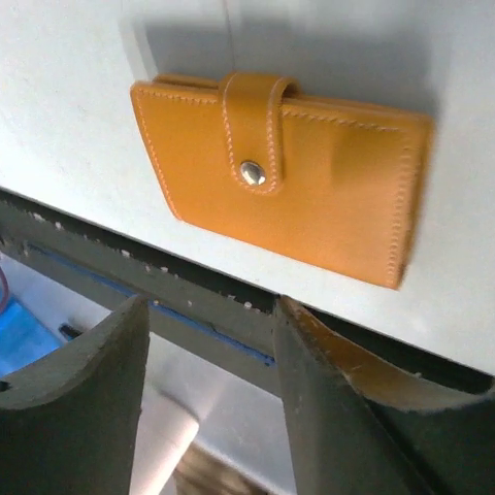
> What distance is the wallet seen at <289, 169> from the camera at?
approximately 149 mm
